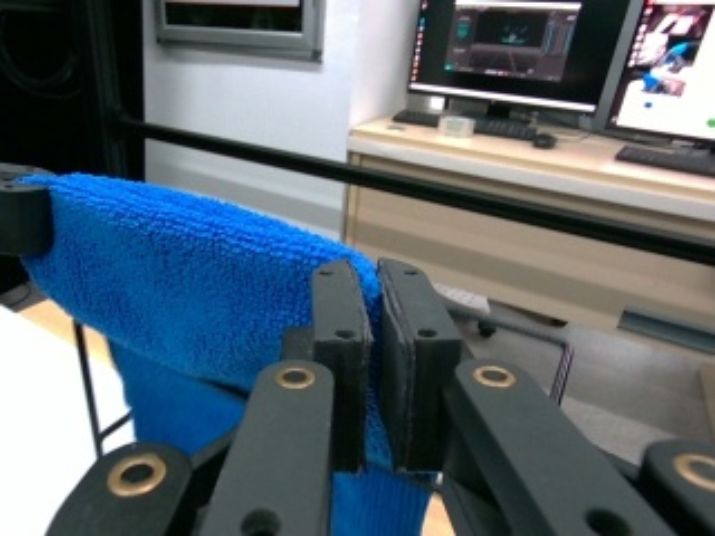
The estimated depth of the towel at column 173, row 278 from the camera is 0.132 m.
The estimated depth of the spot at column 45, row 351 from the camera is 0.578 m.
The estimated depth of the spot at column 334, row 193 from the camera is 1.514 m.
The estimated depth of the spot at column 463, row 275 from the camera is 1.462 m.
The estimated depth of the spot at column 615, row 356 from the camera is 1.800 m.
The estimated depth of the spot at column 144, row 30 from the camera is 1.582 m.
